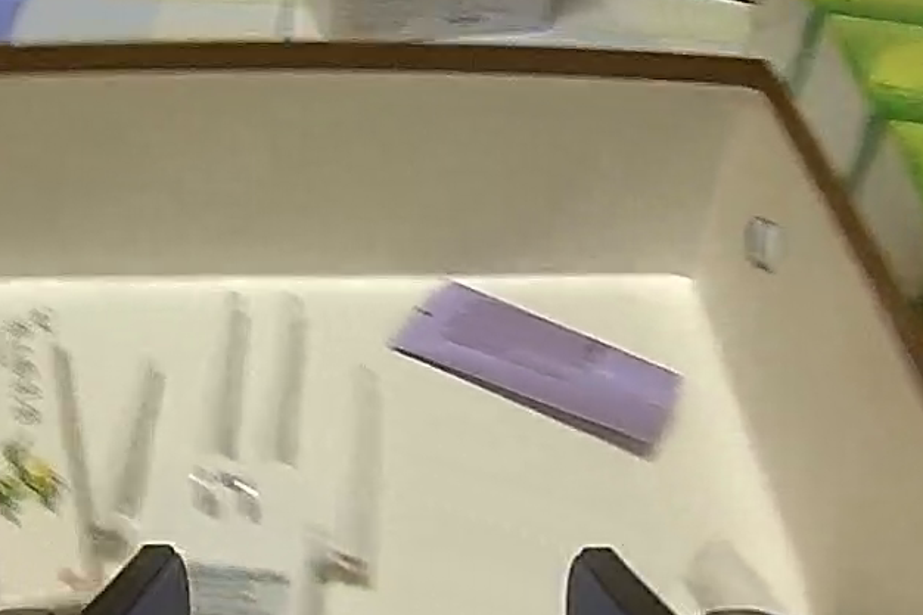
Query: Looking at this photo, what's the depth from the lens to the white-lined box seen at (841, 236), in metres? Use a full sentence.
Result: Seen from the camera, the white-lined box seen at (841, 236) lies at a depth of 0.351 m.
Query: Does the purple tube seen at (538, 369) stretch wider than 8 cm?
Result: No
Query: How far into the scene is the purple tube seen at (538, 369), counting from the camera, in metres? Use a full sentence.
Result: The purple tube seen at (538, 369) appears at a camera distance of 0.414 m.
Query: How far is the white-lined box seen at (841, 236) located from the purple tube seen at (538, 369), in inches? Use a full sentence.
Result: Measured point to point, the white-lined box seen at (841, 236) and the purple tube seen at (538, 369) are 4.9 in apart.
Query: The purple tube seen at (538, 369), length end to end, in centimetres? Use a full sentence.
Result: The object referred to as the purple tube seen at (538, 369) is roughly 11.4 cm long.
